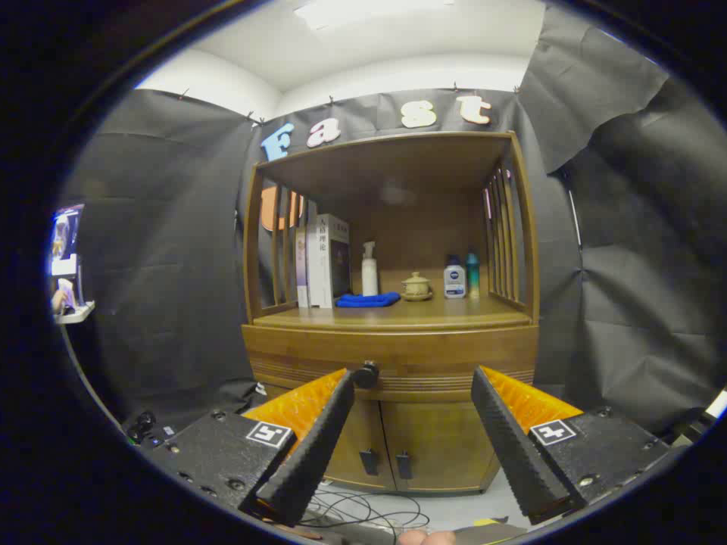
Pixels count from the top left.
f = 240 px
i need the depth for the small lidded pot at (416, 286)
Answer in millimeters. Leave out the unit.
643

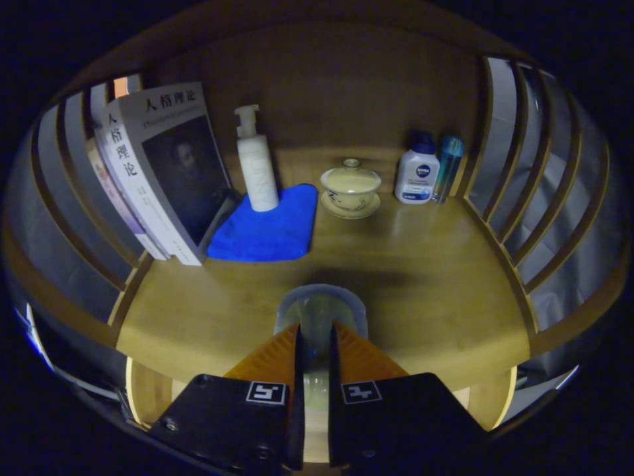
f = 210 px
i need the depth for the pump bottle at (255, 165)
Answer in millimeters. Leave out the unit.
266

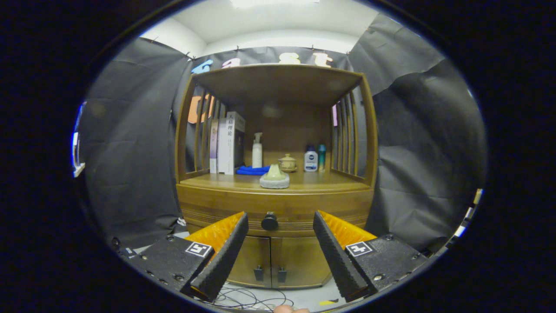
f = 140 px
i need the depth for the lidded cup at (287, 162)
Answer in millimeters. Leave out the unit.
586

